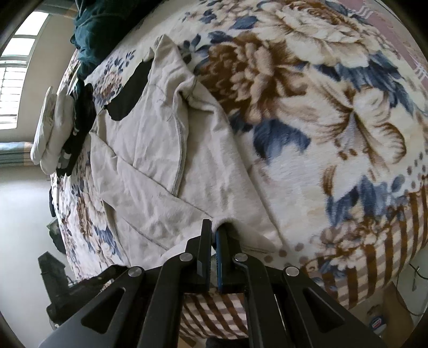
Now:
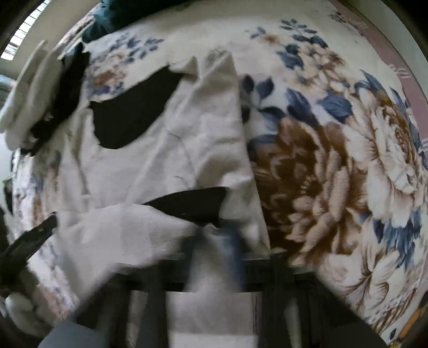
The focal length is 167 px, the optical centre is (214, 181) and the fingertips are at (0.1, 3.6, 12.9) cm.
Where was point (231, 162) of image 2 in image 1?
[179, 77]
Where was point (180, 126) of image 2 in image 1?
[153, 79]
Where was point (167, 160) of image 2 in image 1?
[152, 98]
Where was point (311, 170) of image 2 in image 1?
[235, 59]
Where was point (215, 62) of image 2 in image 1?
[159, 43]
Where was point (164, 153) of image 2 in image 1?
[150, 95]
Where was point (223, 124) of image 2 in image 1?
[172, 65]
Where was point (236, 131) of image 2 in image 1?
[178, 64]
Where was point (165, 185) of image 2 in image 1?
[154, 109]
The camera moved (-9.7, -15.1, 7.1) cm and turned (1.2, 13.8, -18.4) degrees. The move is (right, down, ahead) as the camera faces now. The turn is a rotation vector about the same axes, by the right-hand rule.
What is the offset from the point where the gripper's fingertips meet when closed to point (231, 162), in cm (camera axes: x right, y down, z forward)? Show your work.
Same point in image 1: (179, 77)
Lens distortion: too large to triangulate
Depth ≈ 14.3 cm
Right of the camera = (x - centre x) · depth / focal length = (231 - 214) · 14.3 / 167 = 1.5 cm
Down from the camera = (y - centre y) · depth / focal length = (162 - 181) · 14.3 / 167 = -1.6 cm
Offset = (right, down, depth) - fingertips = (1.5, -1.6, 14.3) - (0.1, 3.6, 12.9) = (1.4, -5.2, 1.4) cm
Would the fingertips close on that exact spot? no
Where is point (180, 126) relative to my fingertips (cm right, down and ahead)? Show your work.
Same point in image 1: (153, 79)
Lens distortion: too large to triangulate
Depth ≈ 15.5 cm
Right of the camera ≈ -3.4 cm
Down from the camera ≈ -5.3 cm
Offset = (right, down, depth) - fingertips = (-3.4, -5.3, 15.5) - (0.1, 3.6, 12.9) = (-3.5, -8.9, 2.6) cm
Would the fingertips close on that exact spot? no
